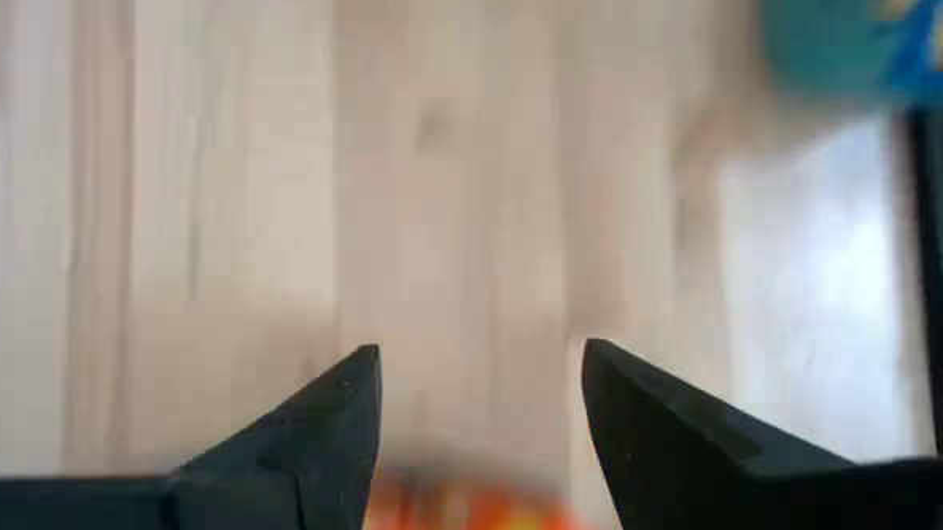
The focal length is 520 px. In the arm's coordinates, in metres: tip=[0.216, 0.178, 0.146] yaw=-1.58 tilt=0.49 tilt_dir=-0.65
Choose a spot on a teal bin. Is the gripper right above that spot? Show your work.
Teal bin: pixel (853, 43)
Spot straight below the gripper: (361, 327)
Offset right in the picture ≈ 0.352 m
Offset up in the picture ≈ 0.197 m
Picture right, in the arm's axes = (cos(yaw), sin(yaw)) = (cos(-1.58), sin(-1.58)) = (-0.009, -1.000)
Picture up, in the arm's axes = (-sin(yaw), cos(yaw)) = (1.000, -0.009)
Move = offset right × picture right + offset up × picture up = 0.352 × (-0.009, -1.000) + 0.197 × (1.000, -0.009) = (0.194, -0.354) m
Target = tip + move = (0.216, 0.178) + (0.194, -0.354) = (0.410, -0.176) m
Distance to move = √(0.194² + (-0.354)²) = 0.404 m
Lined up (within 0.02 m)? 0.404 ≥ 0.02, so no
